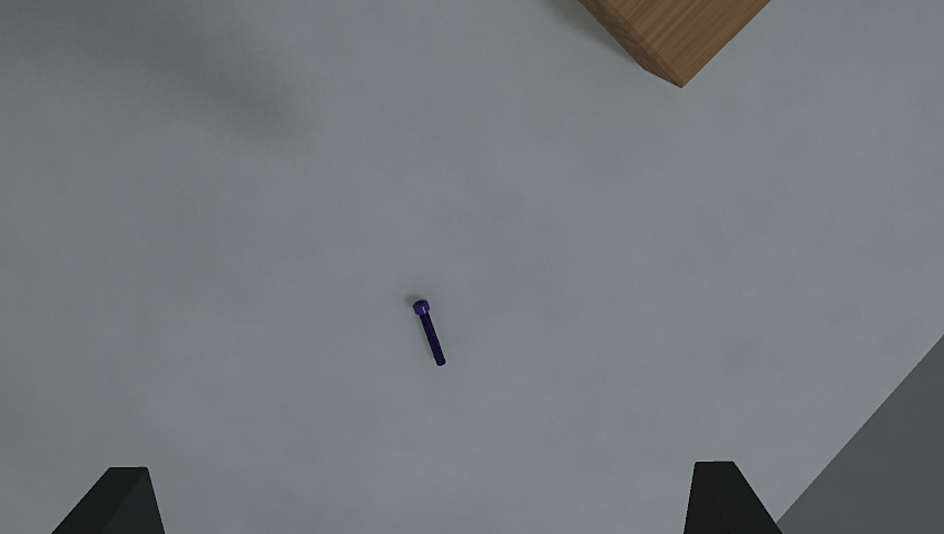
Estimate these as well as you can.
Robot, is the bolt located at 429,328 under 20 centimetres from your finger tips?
Yes

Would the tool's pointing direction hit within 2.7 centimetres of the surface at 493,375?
No

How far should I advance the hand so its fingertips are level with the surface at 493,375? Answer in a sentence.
The gripper's remaining advance to be level with the surface at 493,375 is 0.129 metres.

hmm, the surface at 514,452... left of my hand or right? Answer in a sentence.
The surface at 514,452 is positioned to the gripper's right.

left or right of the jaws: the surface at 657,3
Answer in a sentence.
To grasp the surface at 657,3, the jaws have to slide right.

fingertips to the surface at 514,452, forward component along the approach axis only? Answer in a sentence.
The approach depth from the fingertips to the surface at 514,452 is about 0.131 metres.

